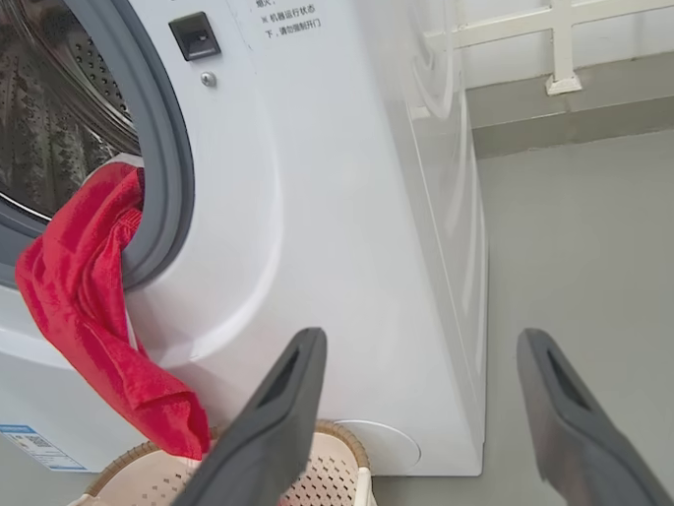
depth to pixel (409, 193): 28 centimetres
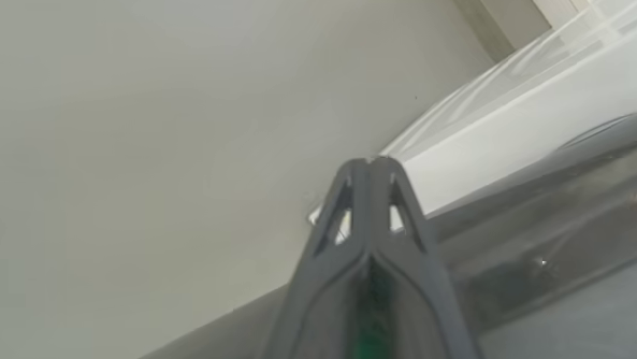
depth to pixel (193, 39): 80 centimetres
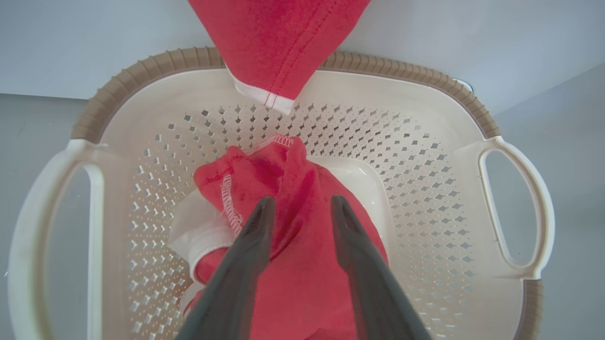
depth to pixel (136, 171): 17 centimetres
